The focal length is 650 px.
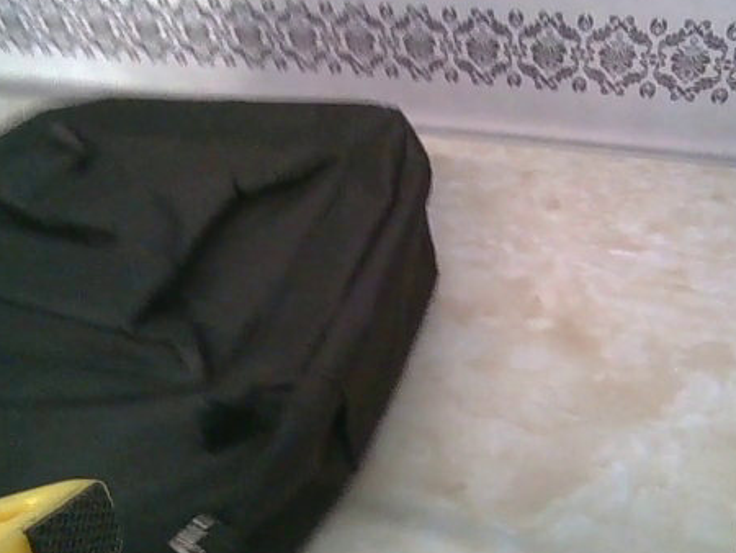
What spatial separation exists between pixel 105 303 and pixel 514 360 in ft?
0.759

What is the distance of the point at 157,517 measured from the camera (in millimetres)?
246

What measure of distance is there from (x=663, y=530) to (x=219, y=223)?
0.918 feet

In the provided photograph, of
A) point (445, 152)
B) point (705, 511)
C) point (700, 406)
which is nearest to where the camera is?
point (705, 511)

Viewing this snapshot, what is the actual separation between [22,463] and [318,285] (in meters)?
0.145

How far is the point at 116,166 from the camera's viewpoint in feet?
1.354

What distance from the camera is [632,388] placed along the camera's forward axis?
0.366m

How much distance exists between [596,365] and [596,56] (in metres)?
0.298

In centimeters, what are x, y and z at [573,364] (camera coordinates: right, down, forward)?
(12.6, 5.4, 38.5)

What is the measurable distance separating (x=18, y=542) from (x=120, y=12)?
718 millimetres

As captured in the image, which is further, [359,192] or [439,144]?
[439,144]

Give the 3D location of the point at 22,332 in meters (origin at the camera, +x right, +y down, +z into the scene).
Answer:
(-0.156, 0.026, 0.306)

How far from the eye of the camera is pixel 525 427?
14.04 inches

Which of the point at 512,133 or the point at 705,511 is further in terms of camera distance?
the point at 512,133

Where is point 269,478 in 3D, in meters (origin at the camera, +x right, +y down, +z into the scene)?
(-0.038, 0.078, 0.254)

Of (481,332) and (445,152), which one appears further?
(445,152)

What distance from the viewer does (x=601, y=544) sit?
303 mm

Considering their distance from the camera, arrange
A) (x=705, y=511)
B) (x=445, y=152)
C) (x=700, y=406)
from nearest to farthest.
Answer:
(x=705, y=511) → (x=700, y=406) → (x=445, y=152)

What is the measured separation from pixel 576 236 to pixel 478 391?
0.164 m

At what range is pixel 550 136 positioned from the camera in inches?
23.59

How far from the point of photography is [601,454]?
0.338 metres

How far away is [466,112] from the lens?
0.619 m

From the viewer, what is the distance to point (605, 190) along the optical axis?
0.510 meters
